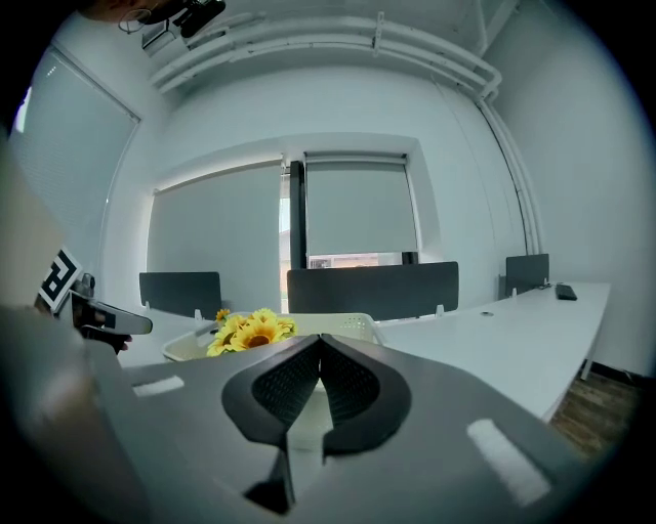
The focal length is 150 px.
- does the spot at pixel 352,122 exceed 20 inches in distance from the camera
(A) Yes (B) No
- A
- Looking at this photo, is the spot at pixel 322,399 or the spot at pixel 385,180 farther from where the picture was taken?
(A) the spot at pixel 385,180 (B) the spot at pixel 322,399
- A
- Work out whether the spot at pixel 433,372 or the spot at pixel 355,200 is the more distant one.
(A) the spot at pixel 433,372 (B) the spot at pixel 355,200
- B
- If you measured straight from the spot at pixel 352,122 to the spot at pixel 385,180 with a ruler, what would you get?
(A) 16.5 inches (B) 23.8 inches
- A
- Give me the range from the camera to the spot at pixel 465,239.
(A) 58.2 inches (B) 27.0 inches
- B
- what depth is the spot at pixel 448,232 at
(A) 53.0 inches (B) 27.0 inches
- B
